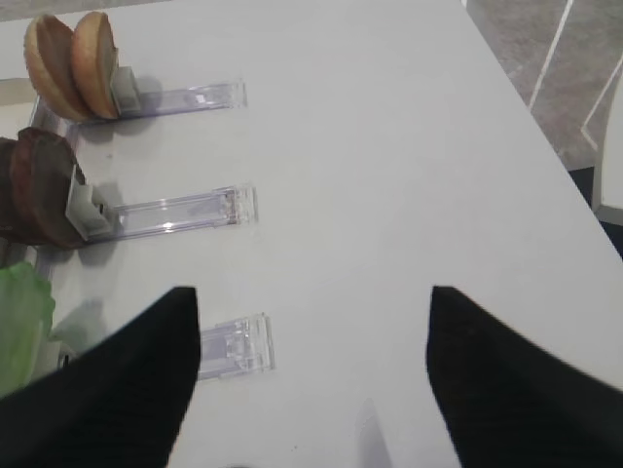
point (434, 40) range from camera: 54 cm
deeper of point (369, 19) and the patties near (40, 185): Point (369, 19)
less depth (point (201, 427) vs point (431, 185)): Point (201, 427)
depth reading for point (513, 259): 36 cm
